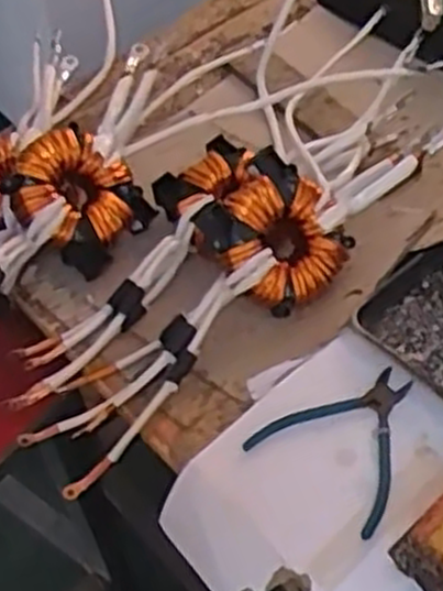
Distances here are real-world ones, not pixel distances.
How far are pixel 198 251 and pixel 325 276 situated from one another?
12.9 cm

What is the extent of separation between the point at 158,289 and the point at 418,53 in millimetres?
400

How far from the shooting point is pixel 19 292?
2.833 ft

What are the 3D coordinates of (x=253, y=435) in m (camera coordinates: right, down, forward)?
(0.026, 0.114, 0.713)

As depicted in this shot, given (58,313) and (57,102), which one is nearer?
(58,313)

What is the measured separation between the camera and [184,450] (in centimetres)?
73.7

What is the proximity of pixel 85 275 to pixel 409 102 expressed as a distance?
37.9 centimetres

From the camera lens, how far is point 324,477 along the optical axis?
692 mm

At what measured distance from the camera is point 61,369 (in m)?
0.792

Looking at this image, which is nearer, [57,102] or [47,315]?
[47,315]

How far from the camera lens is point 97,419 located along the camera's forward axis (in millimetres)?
776

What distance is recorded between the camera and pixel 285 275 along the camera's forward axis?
0.800m

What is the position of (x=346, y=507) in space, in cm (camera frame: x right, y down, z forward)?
(9.7, 16.4, 67.1)

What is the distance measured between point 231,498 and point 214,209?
262mm

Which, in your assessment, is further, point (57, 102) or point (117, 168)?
point (57, 102)

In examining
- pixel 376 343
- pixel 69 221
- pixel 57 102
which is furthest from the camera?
pixel 57 102

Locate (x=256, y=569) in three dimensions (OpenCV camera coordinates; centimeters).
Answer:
(2.6, 20.5, 65.2)

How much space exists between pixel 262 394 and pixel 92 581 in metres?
0.589

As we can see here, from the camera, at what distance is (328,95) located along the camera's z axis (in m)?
0.993

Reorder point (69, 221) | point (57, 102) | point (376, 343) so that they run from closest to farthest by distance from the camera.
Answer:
point (376, 343) → point (69, 221) → point (57, 102)

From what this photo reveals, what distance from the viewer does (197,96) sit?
104.9 centimetres

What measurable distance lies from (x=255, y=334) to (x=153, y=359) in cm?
9.9

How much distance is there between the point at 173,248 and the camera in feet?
2.790
